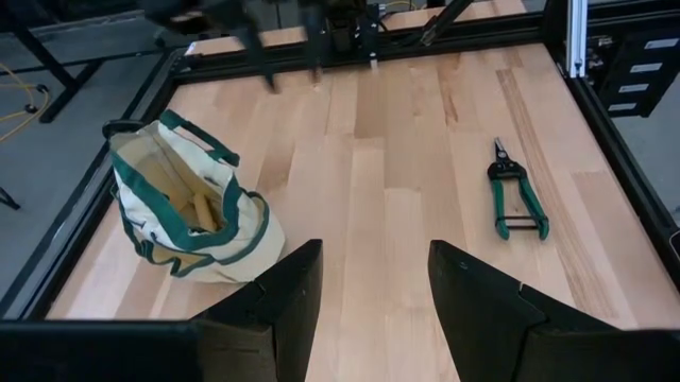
Say the depth of the spot at 23,68. I need it in m. Digits only. -> 2.828
Depth estimate for the spot at 646,186, please. I need it in m. Digits only. -> 0.400
Which sits closer to the camera, the spot at 479,295 or the spot at 308,214, in this frame? -> spot at 479,295
Taking the spot at 342,262 as the closer one, how much farther is the spot at 36,90? I need it in m. Digits only. -> 2.215
